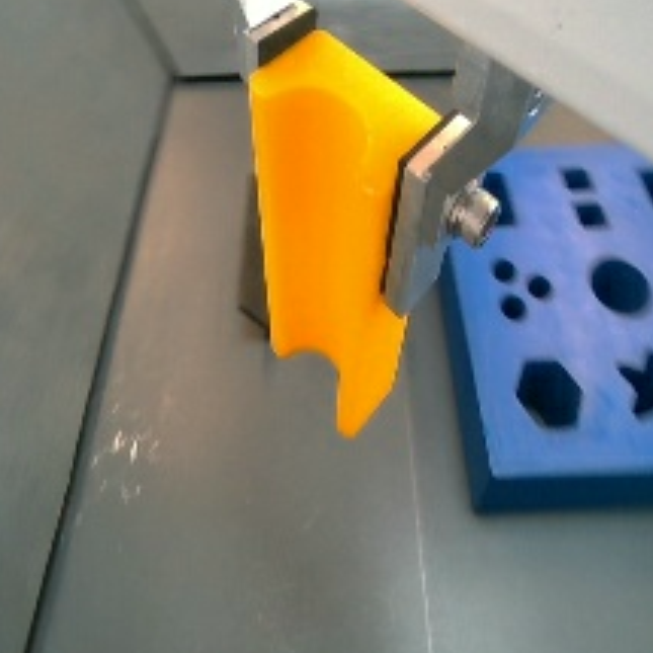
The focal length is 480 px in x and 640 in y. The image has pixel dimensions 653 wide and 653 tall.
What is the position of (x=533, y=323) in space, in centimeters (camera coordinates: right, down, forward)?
(14.6, -0.2, 34.0)

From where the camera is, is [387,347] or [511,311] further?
[511,311]

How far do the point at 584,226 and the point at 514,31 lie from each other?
0.387 meters

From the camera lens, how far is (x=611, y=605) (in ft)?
0.997

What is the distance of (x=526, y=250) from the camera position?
1.216 feet

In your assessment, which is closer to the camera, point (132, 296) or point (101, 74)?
point (132, 296)

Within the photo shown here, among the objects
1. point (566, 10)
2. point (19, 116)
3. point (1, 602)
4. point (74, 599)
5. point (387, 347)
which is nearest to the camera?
point (566, 10)

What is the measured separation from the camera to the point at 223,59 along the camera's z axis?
560 mm

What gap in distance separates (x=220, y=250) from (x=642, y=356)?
0.342 meters

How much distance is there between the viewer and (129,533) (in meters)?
0.328

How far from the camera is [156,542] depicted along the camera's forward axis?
12.80 inches

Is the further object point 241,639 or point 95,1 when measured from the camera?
point 95,1

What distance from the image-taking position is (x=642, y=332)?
1.099ft

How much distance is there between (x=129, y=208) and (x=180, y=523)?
246 mm

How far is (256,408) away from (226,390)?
0.028m

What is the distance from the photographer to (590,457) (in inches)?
11.60

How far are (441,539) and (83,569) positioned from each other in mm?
243

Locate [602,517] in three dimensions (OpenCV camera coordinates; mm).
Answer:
(187, 97, 328)

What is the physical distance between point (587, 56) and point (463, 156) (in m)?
0.038

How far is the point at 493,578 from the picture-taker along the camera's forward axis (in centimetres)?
31.2

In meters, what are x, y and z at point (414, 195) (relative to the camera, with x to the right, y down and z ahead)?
(0.019, -0.022, 0.105)

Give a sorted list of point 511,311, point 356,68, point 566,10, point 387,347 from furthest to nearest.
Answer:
1. point 511,311
2. point 387,347
3. point 356,68
4. point 566,10

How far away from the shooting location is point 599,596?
30.6 cm
